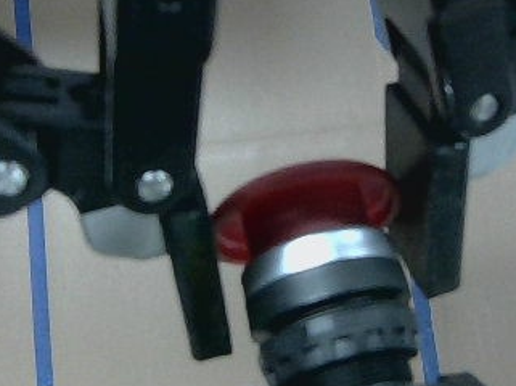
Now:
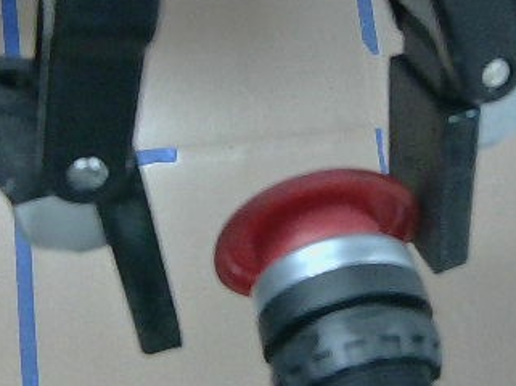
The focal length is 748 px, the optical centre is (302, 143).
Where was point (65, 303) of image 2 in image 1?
[79, 301]
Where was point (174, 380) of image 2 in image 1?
[188, 379]
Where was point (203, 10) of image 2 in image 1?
hidden
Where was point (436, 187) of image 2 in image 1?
moved
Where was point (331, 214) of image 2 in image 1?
moved
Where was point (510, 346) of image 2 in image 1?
out of view
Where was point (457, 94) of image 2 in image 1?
moved
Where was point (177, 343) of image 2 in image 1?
moved
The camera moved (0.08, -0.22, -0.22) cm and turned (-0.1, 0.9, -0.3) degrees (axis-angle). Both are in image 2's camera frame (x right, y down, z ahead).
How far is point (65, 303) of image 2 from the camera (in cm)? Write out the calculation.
In image 1: (79, 301)
Lens distortion: small
With the camera's turn undone = (79, 301) rotated by (0.1, -0.9, 0.3) degrees = (65, 299)
Parallax in y = 299 - 303 = -4 px, too small to triangulate
Estimated depth: about 47.0 cm
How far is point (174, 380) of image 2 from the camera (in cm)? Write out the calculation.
In image 1: (188, 379)
Lens distortion: small
With the camera's turn undone = (188, 379) rotated by (0.1, -0.9, 0.3) degrees = (175, 378)
Parallax in y = 378 - 380 = -2 px, too small to triangulate
Estimated depth: about 46.5 cm
